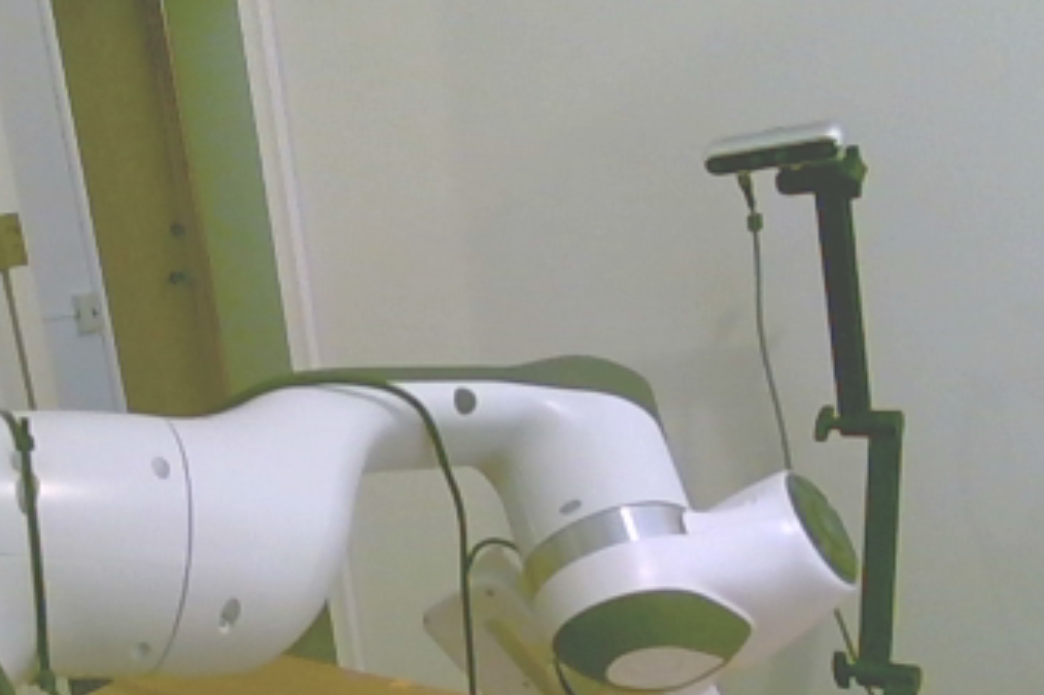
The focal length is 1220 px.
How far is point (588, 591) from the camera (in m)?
0.585
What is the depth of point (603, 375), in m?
0.641
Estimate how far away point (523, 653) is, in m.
0.758
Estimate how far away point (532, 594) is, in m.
0.613
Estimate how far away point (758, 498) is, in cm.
61.8
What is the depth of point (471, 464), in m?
0.653
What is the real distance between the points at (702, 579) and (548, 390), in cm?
12.4
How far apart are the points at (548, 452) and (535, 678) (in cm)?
19.3
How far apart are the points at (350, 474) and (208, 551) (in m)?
0.089
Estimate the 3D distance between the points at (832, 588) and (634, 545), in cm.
11.3
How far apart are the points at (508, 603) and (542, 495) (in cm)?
14.3
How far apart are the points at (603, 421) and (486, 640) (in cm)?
19.7
